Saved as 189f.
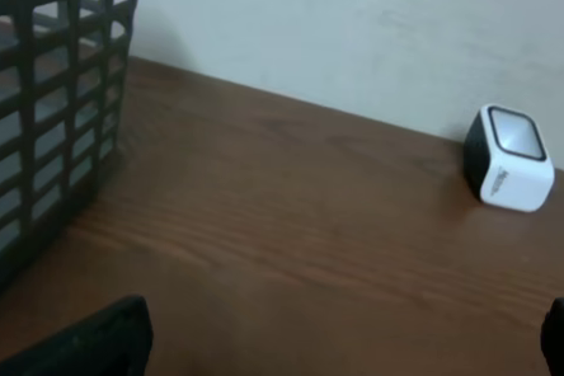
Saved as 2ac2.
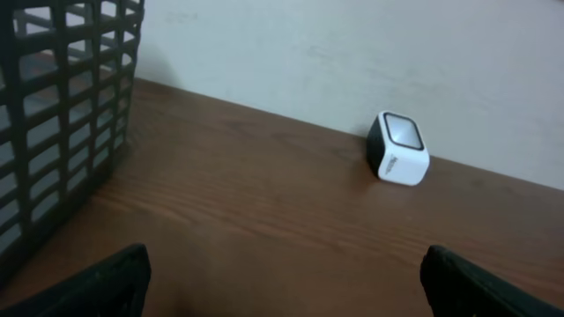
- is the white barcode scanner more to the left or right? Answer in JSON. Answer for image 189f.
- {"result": "right"}
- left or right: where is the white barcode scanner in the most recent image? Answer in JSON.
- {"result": "right"}
